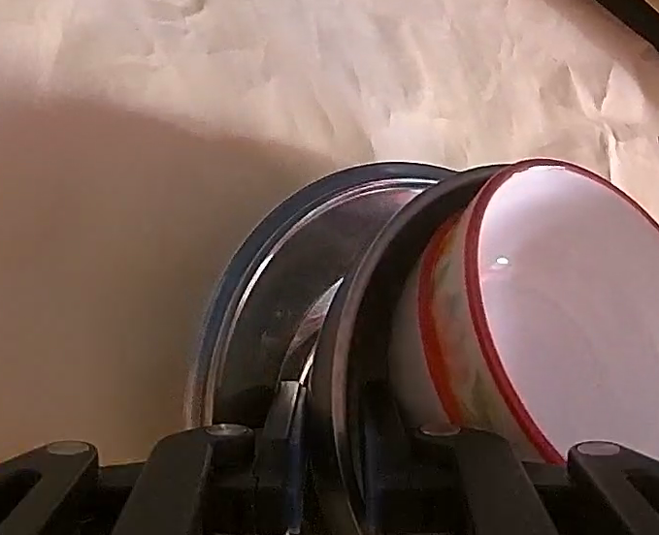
depth check: the point at (438,226) beyond the point at (64,481)?
Answer:
yes
Is the point at (184,255) less than 10 centimetres away from where the picture was taken?
Answer:
no
Determine whether the point at (288,214) is located at a distance greater than 7 centimetres from the camera.
Answer:
yes
camera to the point at (560,112) distance pls
Use cm. A rough figure will do. Just the number.
Answer:
31
Work out how far the point at (184,255) is from the point at (584,373). Use cm. A rough figure will do. Just the number.
Answer:
10
At what distance from the camera does the point at (638,273) appear? Use cm. A rough figure will do. Just the number.
Answer:
16
How far is the point at (584,373) from where the picture was taken? Use cm. A rough figure will do. Just the number.
Answer:
15
distance the point at (638,273) and the point at (560,112)
Use cm. A rough figure will do. Just the number.
Answer:
17
